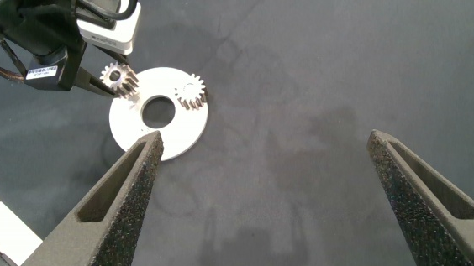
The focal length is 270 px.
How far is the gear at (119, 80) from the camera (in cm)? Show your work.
Physical size ≈ 3.5 cm
Opposite edges: (112, 89), (130, 68)
Apparent size = √((130 − 112)² + (89 − 68)²) = 28 px
Depth = focal length × physical size ÷ apparent size = 270 × 3.5 ÷ 28 = 33.8 cm
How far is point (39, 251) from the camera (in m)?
0.068
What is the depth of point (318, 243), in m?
0.333
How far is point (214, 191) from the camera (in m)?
0.355
